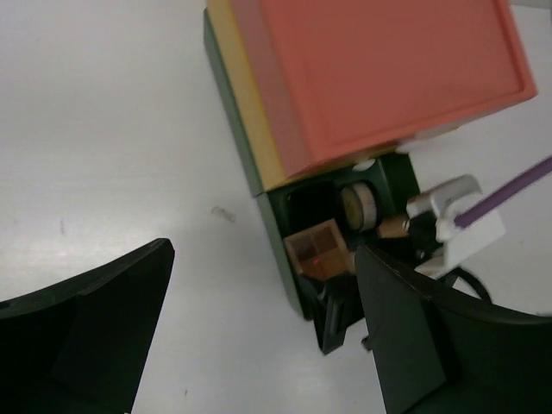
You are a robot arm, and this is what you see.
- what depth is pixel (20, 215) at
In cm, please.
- 35.5 cm.
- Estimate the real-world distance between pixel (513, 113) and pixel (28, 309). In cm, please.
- 63.9 cm.
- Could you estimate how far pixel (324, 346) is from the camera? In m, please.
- 0.281 m.
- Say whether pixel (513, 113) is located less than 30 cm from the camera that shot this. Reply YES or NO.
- NO.
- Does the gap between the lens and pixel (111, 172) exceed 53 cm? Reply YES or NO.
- NO.
